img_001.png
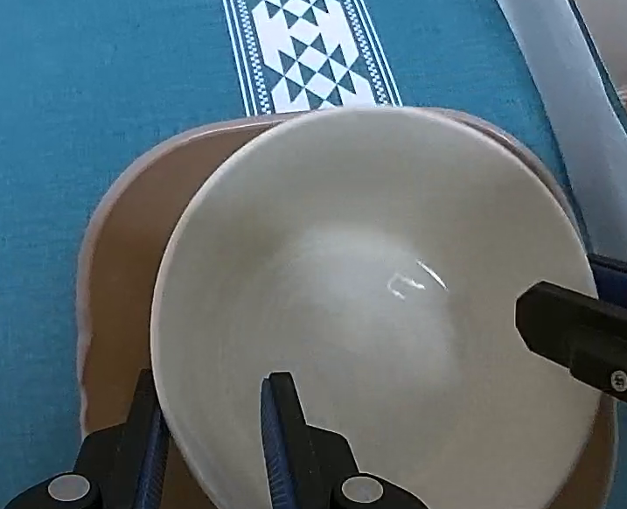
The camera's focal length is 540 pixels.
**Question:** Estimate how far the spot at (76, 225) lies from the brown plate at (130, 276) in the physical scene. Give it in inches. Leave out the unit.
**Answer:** 2.2

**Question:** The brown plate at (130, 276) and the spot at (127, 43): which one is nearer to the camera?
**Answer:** brown plate at (130, 276)

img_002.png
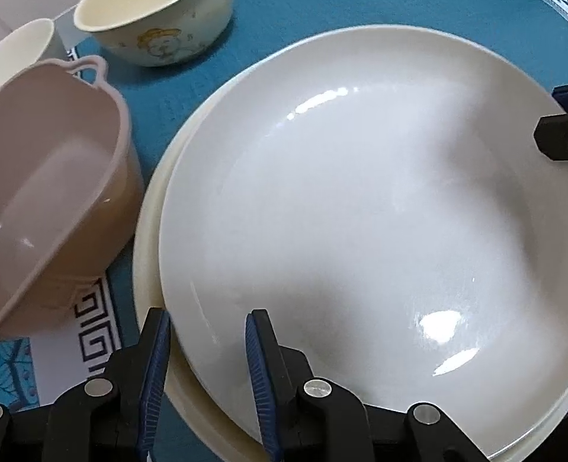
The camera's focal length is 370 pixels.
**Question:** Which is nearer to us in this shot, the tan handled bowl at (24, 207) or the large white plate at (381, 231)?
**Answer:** large white plate

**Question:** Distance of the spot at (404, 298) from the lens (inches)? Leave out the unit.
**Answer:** 5.8

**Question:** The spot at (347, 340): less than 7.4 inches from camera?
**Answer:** Yes.

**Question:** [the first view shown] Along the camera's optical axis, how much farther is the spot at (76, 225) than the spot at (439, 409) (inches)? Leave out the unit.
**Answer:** 1.3

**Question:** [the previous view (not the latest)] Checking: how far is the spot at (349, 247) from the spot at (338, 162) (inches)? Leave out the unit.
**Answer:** 1.0

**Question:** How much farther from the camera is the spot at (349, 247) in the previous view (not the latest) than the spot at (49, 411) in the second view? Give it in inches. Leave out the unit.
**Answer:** 3.7

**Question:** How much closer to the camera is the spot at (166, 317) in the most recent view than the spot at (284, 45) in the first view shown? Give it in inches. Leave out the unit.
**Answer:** 4.4

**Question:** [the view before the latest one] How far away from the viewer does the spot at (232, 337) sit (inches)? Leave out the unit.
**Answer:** 5.3

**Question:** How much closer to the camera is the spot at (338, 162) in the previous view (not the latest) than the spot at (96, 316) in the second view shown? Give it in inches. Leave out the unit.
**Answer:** 1.0

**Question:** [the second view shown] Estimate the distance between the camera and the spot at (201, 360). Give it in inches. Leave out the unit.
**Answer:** 4.4

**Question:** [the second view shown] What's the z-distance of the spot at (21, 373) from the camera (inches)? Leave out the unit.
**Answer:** 5.9

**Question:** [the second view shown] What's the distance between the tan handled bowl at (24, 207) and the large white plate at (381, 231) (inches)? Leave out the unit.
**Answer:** 8.6

